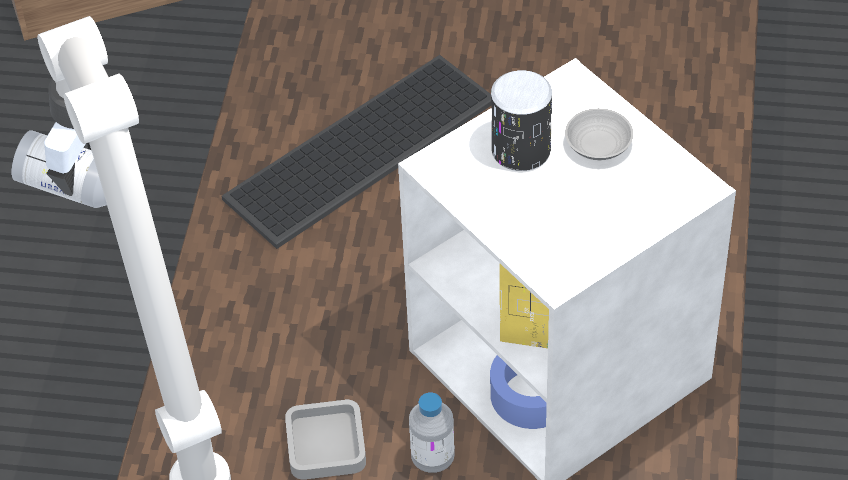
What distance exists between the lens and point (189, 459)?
259.6 centimetres

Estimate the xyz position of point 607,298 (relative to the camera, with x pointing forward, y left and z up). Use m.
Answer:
(2.441, -0.221, -0.070)

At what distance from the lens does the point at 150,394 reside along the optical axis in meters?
2.789

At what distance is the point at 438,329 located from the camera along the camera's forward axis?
2821 millimetres

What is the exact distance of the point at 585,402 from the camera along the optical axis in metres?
2.575

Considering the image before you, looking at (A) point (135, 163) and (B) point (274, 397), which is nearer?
(A) point (135, 163)

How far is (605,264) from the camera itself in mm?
2415

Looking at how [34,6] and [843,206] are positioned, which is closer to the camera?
[843,206]

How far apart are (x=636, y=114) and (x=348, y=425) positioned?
57.9cm

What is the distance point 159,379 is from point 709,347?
2.427 feet

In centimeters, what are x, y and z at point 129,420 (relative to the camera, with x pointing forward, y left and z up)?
(351.9, 51.2, -31.4)

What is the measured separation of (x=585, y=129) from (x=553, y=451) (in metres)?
0.416

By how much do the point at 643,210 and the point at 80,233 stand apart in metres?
1.615

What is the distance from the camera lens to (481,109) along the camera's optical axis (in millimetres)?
3111

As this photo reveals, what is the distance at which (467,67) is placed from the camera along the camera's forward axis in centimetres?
318.1

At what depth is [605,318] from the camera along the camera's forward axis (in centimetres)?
246.9

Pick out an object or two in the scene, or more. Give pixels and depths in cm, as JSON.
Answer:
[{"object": "bowl", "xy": [599, 133], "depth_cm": 254.7}, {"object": "tray", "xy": [325, 439], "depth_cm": 272.8}]

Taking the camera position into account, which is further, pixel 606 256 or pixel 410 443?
pixel 410 443
